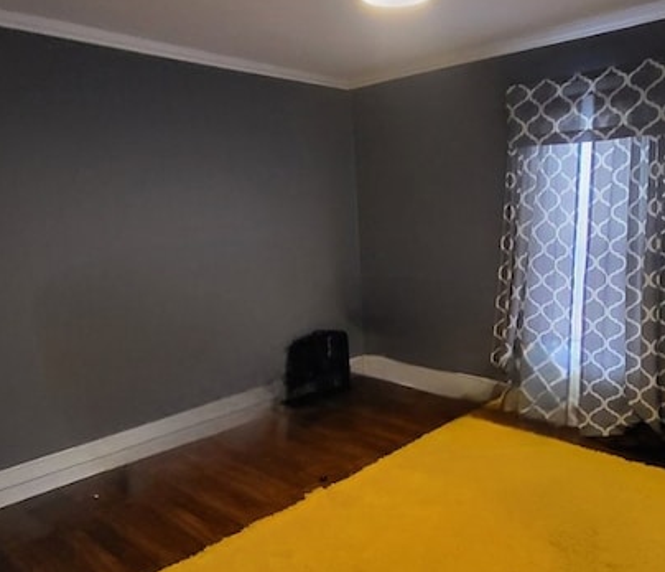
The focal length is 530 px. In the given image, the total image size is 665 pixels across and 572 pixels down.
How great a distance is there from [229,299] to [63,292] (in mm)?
913

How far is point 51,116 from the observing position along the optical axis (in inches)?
103

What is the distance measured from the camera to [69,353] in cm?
279

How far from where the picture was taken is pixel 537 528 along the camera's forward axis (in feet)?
6.79

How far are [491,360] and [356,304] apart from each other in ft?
3.77

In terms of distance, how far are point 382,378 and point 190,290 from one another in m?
1.58

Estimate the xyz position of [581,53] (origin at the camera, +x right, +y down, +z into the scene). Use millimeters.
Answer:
(1342, -1247, 2587)

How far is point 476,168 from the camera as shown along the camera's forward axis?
3.17 metres

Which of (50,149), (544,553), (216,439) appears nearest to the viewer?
(544,553)

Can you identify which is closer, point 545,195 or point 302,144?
point 545,195

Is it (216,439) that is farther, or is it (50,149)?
(216,439)

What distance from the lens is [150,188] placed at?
296 cm

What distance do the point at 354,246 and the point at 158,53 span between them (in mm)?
1841

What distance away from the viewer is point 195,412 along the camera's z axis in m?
3.25

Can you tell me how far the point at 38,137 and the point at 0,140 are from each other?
0.49 ft

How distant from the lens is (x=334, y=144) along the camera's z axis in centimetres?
376

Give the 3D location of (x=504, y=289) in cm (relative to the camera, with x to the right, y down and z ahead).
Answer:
(104, 1, 310)

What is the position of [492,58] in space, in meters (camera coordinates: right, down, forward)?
(0.97, -1.37, 2.95)

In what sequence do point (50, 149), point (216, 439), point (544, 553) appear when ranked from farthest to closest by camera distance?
point (216, 439) > point (50, 149) > point (544, 553)

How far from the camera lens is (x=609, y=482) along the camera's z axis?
2.33 metres

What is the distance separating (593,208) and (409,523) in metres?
1.76

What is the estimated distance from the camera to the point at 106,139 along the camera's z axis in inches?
109
